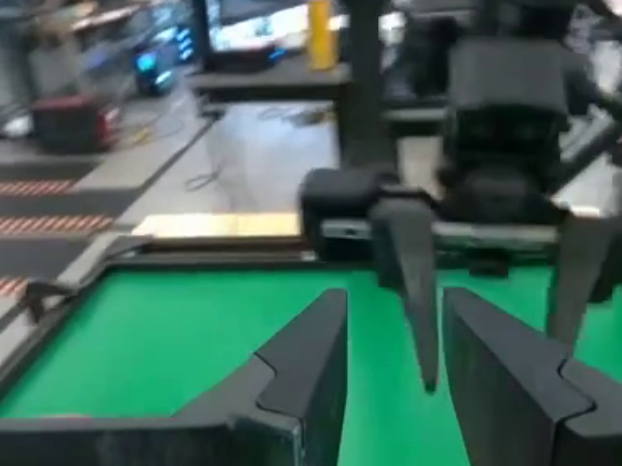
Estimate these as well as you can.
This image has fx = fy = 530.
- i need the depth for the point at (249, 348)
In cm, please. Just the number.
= 59.2
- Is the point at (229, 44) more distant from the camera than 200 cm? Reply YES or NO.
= NO.
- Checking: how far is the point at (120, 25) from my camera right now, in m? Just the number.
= 4.817
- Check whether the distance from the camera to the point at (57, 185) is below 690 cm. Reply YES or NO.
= YES.
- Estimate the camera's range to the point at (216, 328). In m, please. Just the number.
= 0.632
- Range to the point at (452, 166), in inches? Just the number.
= 9.8
